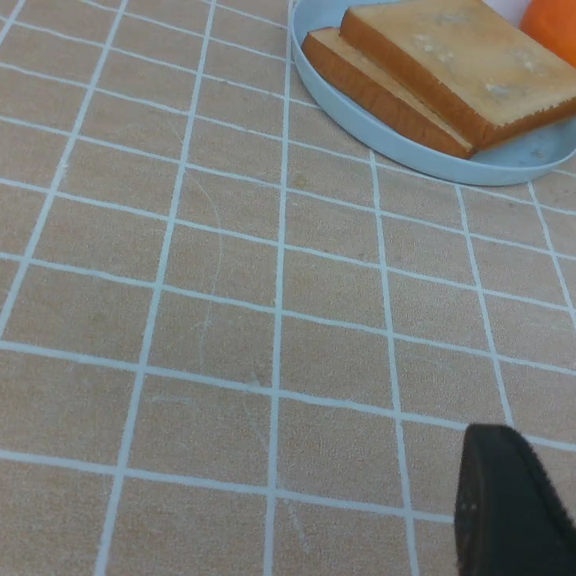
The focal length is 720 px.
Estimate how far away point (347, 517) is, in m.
0.242
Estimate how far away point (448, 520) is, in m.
0.248
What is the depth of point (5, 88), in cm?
33.0
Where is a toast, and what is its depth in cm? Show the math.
Location: (351, 73)
Edge pixels: (308, 34), (447, 154)
Span in the image = √((447 − 308)² + (154 − 34)²) = 184 px
True span ≈ 10.3 cm
Distance from the camera = focal length × true span / span in the image = 720 × 10.3 / 184 = 40.3 cm
